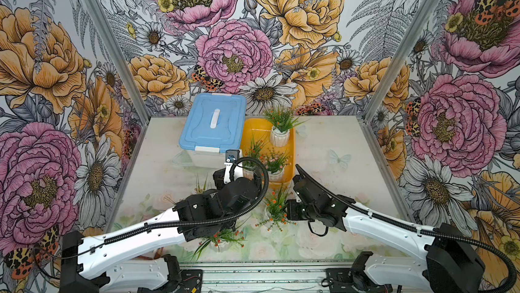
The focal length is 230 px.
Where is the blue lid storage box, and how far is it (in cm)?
(214, 123), 96.8 cm
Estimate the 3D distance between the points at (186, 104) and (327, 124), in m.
0.76
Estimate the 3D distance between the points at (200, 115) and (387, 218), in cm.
76.0
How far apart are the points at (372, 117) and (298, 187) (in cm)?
81.4
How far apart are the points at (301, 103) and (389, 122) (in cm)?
42.1
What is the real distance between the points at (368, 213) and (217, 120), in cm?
65.0
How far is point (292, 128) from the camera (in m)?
1.10
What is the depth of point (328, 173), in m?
1.03
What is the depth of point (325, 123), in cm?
123.4
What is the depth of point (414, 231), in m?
0.47
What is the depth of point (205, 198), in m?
0.52
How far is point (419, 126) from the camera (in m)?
0.91
